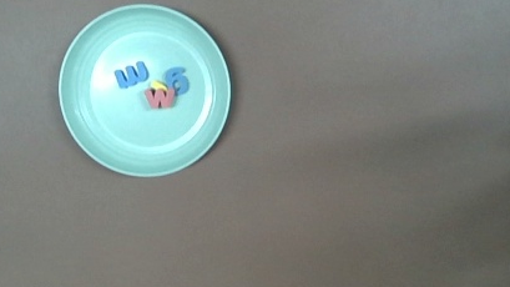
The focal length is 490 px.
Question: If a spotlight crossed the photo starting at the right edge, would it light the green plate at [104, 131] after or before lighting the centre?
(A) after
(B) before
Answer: (A)

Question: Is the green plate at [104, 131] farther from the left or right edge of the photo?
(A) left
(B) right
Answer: (B)

